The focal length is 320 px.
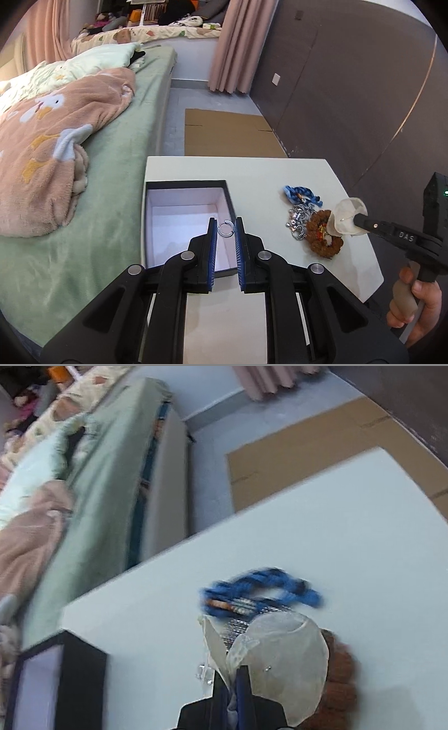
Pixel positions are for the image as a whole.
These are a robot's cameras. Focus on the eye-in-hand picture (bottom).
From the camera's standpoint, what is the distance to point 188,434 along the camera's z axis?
165.8 cm

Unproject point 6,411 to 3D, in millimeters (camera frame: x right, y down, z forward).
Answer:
(-1770, -1210, 1999)

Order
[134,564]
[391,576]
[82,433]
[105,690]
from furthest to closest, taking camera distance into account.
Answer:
[82,433]
[134,564]
[105,690]
[391,576]

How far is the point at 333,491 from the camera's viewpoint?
10.90 inches

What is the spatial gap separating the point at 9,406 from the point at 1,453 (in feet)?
2.059

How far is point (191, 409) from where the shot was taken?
5.531 ft

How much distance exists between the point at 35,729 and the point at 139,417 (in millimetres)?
1058

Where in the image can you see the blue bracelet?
[264, 591]

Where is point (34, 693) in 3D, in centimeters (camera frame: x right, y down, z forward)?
(-20.6, 14.9, 27.1)

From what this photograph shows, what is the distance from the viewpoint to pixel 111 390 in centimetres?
153.0

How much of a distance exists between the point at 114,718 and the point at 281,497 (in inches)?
10.38

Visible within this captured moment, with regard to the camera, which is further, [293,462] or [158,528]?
[293,462]

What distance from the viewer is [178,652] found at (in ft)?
0.842

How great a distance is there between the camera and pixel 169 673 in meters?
0.248

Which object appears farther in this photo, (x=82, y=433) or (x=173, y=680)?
(x=82, y=433)

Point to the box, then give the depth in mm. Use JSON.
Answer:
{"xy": [58, 699], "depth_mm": 216}

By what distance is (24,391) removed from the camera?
2.023m

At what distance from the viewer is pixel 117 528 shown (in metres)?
0.654

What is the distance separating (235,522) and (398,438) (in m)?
0.907
